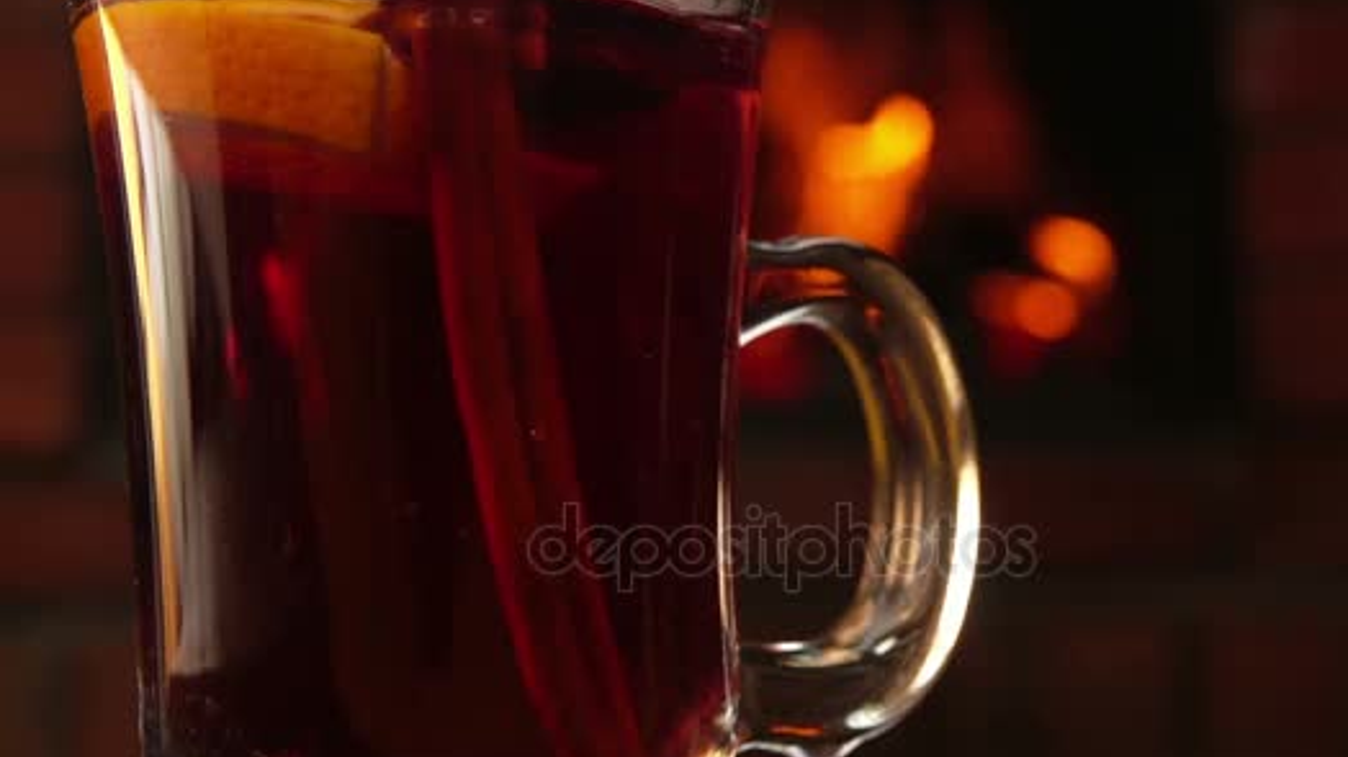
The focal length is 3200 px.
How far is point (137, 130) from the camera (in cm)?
35.5
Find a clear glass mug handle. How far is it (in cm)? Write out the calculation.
Location: (901, 523)
Edges: (845, 755), (886, 261)
Span in the image = sqrt((886 - 845)**2 + (755 - 261)**2) = 496 px
Real span ~ 5.9 cm
Distance from the camera = focal length * real span / span in the image = 3200 * 5.9 / 496 = 38.1 cm
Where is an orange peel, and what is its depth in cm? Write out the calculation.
Location: (250, 65)
Edges: (75, 39), (407, 86)
Span in the image = sqrt((407 - 75)**2 + (86 - 39)**2) = 335 px
Real span ~ 3.6 cm
Distance from the camera = focal length * real span / span in the image = 3200 * 3.6 / 335 = 34.4 cm
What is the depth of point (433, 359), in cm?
34.3
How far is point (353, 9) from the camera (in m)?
0.345
